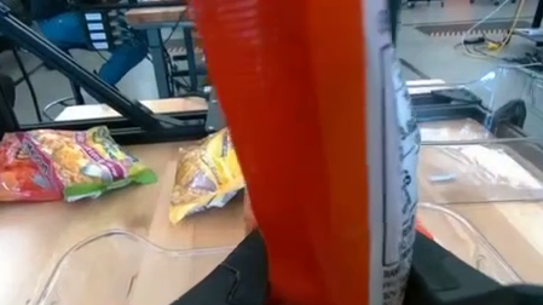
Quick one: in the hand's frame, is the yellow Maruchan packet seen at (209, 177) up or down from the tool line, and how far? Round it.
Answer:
Down: 10 cm.
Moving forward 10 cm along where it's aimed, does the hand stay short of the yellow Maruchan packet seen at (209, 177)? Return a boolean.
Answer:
True
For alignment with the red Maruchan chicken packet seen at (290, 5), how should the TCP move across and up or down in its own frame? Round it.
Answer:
Left: 1 cm, up: 6 cm.
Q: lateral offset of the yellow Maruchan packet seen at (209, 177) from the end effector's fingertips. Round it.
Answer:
Left: 8 cm.
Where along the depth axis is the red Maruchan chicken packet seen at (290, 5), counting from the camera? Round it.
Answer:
About 5 cm.
